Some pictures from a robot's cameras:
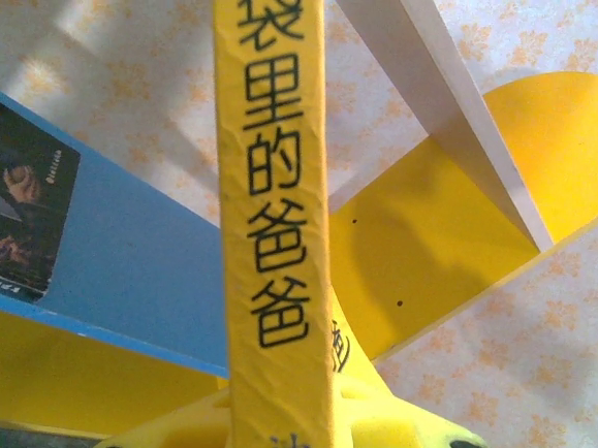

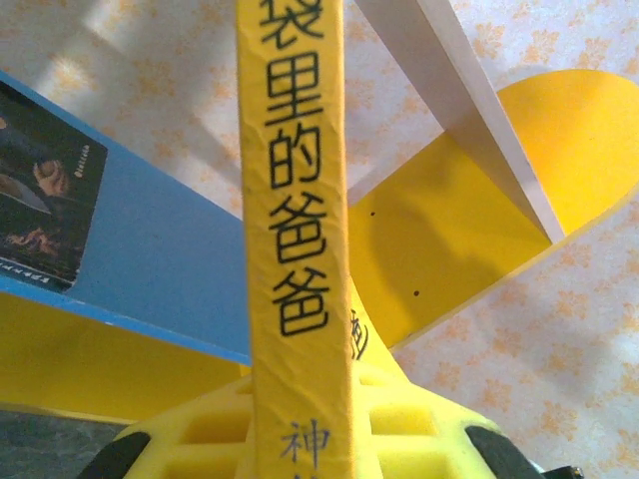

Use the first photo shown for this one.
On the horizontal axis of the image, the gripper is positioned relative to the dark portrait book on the right.
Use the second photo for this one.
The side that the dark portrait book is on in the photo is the left.
